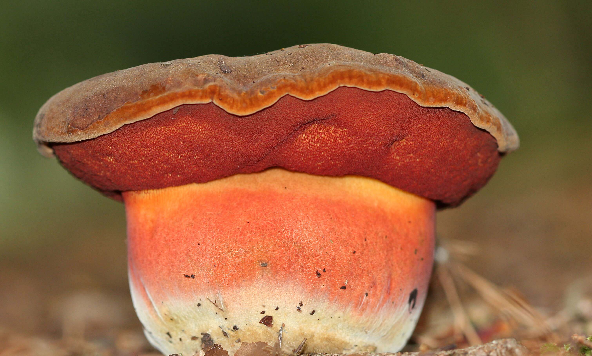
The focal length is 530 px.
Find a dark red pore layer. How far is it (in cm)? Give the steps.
Position in the image: (294, 147)
Edges: (56, 151), (496, 144)
Size in pixels = sqrt((496 - 56)^2 + (151 - 144)^2) = 440 px
Real size: about 11.1 cm
Depth = focal length * real size / size in pixels = 530 * 11.1 / 440 = 13.4 cm
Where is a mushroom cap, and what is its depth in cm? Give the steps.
Position in the image: (267, 93)
Edges: (40, 111), (512, 129)
Size in pixels = sqrt((512 - 40)^2 + (129 - 111)^2) = 472 px
Real size: about 10.8 cm
Depth = focal length * real size / size in pixels = 530 * 10.8 / 472 = 12.1 cm
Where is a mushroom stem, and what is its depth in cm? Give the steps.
Position in the image: (279, 263)
Edges: (130, 263), (431, 263)
Size in pixels = 431 - 130 = 301 px
Real size: about 8.0 cm
Depth = focal length * real size / size in pixels = 530 * 8.0 / 301 = 14.1 cm
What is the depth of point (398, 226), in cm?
14.9
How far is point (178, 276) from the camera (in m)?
0.140
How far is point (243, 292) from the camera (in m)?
0.135
